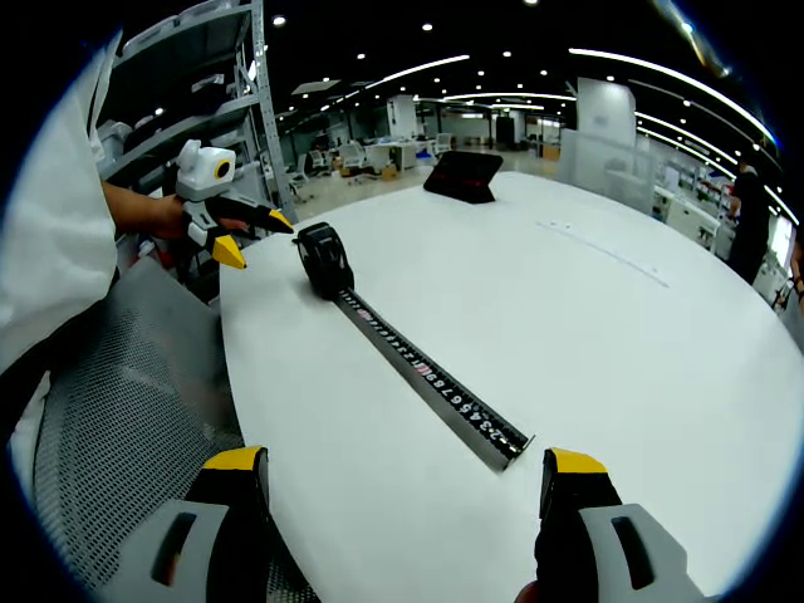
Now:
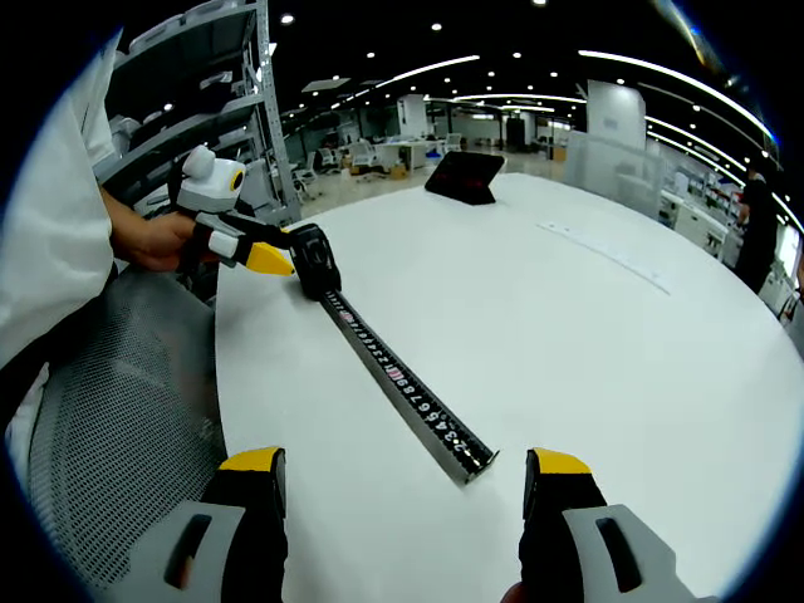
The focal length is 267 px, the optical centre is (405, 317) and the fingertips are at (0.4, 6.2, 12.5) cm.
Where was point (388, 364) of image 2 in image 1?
[415, 360]
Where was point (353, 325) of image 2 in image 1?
[373, 323]
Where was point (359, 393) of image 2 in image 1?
[378, 388]
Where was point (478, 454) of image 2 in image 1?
[513, 440]
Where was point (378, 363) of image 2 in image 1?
[405, 359]
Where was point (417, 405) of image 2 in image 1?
[449, 398]
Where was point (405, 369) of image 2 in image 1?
[432, 365]
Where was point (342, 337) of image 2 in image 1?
[360, 335]
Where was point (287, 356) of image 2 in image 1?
[301, 353]
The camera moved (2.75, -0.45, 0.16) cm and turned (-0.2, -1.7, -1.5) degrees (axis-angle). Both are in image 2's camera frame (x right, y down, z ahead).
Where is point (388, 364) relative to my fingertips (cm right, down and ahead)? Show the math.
Match in image 1: (415, 360)
Lens distortion: small
Without the rotation = (415, 360) rotated by (0.2, 1.7, 1.5) degrees = (422, 359)
Disparity in x = 422 - 388 = 34 px
Pixels from centre = 422 - 405 = 17 px
Depth = (focal length × move right - pixels from centre × move ahead) / disparity = (267 × 2.75 - 17 × 0.16) / 34 = (734.25 - 2.72) / 34 = 731.53 / 34 = 21.5 cm
Right of the camera = (x - centre x) × depth / focal length = (388 - 405) × 21.5 / 267 = -1.4 cm
Down from the camera = (y - centre y) × depth / focal length = (364 - 317) × 21.5 / 267 = 3.8 cm
Offset = (right, down, depth) - fingertips = (-1.4, 3.8, 21.5) - (0.4, 6.2, 12.5) = (-1.8, -2.4, 9.0) cm
Would the fingertips close on that exact spot? no
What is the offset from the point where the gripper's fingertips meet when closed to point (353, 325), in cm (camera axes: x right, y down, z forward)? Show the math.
Match in image 1: (373, 323)
Lens distortion: small
Without the rotation = (373, 323) rotated by (0.2, 1.7, 1.5) degrees = (381, 321)
Disparity in x = 381 - 353 = 28 px
Pixels from centre = 381 - 405 = -24 px
Depth = (focal length × move right - pixels from centre × move ahead) / disparity = (267 × 2.75 - (-24) × 0.16) / 28 = (734.25 - (-3.84)) / 28 = 738.09 / 28 = 26.4 cm
Right of the camera = (x - centre x) × depth / focal length = (353 - 405) × 26.4 / 267 = -5.1 cm
Down from the camera = (y - centre y) × depth / focal length = (325 - 317) × 26.4 / 267 = 0.8 cm
Offset = (right, down, depth) - fingertips = (-5.1, 0.8, 26.4) - (0.4, 6.2, 12.5) = (-5.5, -5.4, 13.9) cm
Would the fingertips close on that exact spot? no
